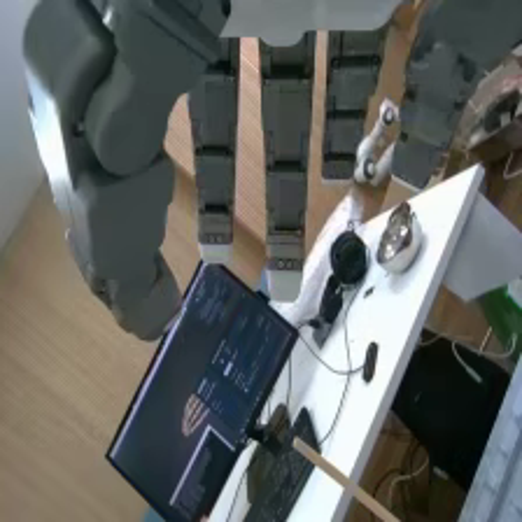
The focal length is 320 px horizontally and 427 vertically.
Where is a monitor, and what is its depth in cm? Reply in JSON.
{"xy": [203, 390], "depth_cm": 90.7}
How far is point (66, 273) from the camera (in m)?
2.430
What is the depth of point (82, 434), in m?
2.390
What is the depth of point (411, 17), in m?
2.805
